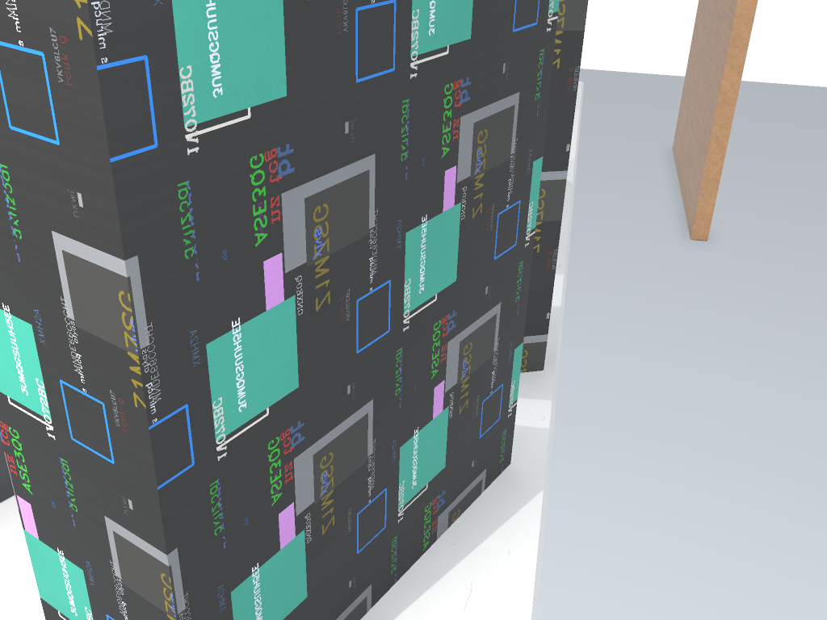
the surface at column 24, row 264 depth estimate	187 mm
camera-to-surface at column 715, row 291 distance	2459 mm
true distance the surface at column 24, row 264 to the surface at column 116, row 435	41 mm
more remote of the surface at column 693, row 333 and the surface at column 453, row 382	The surface at column 693, row 333
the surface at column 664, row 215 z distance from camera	2929 mm
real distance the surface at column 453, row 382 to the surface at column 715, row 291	2314 mm
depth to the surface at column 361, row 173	219 mm
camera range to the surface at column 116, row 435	193 mm
